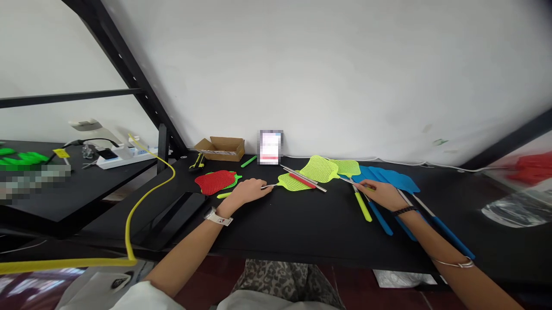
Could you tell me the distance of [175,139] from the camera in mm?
524

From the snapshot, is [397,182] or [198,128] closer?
[397,182]

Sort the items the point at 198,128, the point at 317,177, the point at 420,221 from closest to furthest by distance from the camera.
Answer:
the point at 420,221
the point at 317,177
the point at 198,128

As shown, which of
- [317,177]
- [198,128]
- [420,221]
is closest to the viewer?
[420,221]

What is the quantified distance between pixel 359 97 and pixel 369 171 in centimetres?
32.5

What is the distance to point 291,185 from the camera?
0.401 m

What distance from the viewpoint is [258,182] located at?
0.351 m

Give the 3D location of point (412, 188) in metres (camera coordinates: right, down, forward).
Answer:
(0.410, 0.136, 0.421)

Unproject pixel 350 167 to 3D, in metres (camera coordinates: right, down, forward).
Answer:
(0.256, 0.056, 0.493)

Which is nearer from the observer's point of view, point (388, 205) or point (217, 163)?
point (388, 205)

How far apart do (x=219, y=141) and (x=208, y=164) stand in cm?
12.7

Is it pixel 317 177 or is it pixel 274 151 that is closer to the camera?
pixel 317 177

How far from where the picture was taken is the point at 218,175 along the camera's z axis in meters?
0.441

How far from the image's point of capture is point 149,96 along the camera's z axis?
0.407 metres

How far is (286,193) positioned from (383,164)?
46.2cm

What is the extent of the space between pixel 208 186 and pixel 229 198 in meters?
0.139

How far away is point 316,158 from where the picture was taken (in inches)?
18.02

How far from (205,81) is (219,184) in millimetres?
400

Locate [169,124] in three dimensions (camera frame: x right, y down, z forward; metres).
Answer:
(-0.385, -0.145, 0.483)

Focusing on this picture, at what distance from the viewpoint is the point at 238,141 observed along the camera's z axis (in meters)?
0.547

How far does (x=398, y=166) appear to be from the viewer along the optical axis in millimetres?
576

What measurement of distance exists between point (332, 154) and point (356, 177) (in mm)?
155

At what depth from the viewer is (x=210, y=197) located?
366 millimetres
